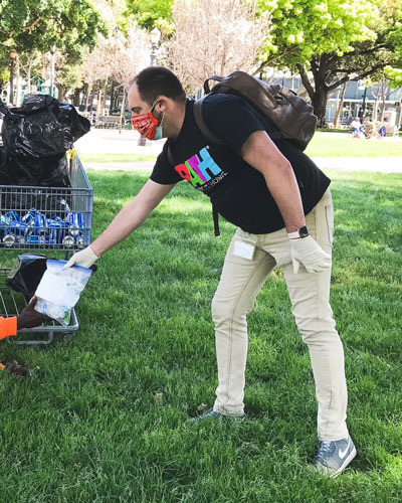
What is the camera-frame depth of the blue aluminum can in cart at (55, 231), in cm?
399.0
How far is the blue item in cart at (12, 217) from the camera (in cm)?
394.3
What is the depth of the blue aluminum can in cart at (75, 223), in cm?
405.1
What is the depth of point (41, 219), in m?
3.94
